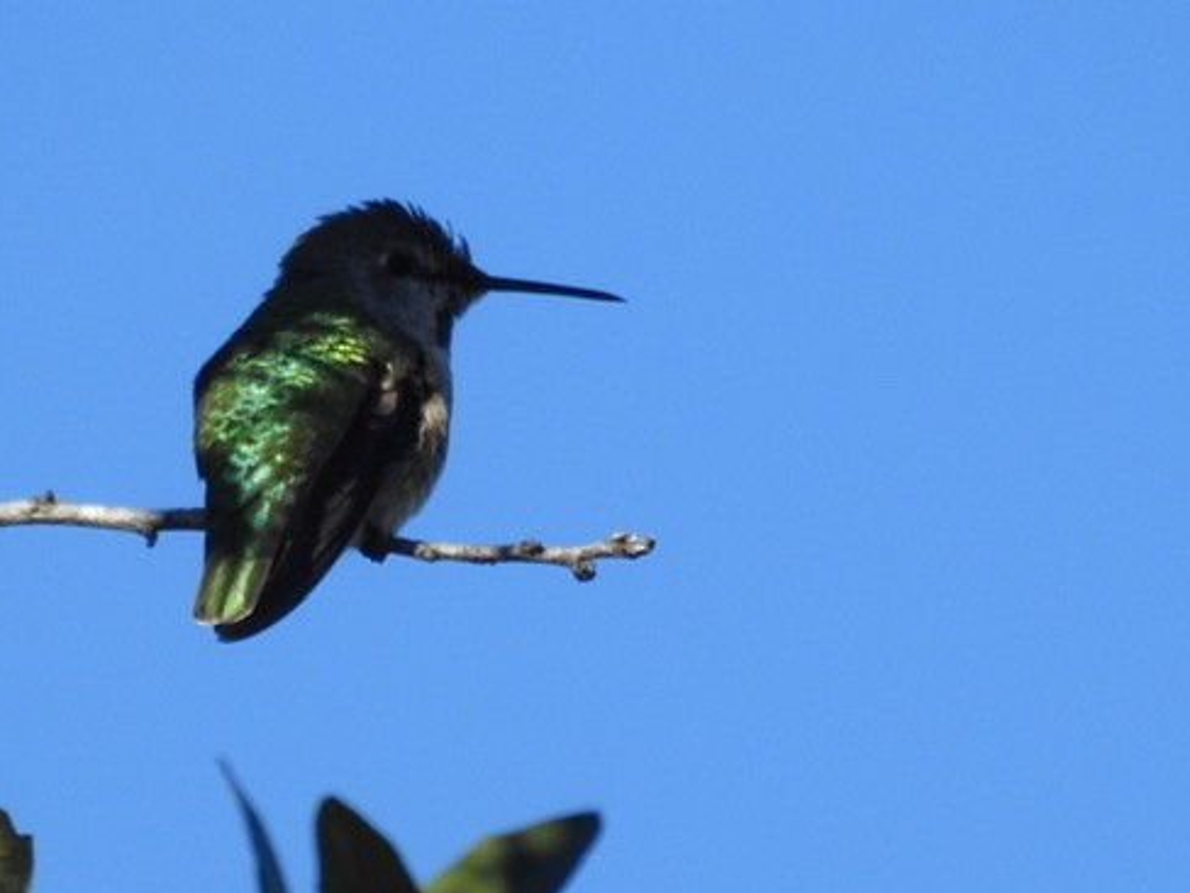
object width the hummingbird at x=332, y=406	3.3 cm.
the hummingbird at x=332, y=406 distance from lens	49.2 cm.
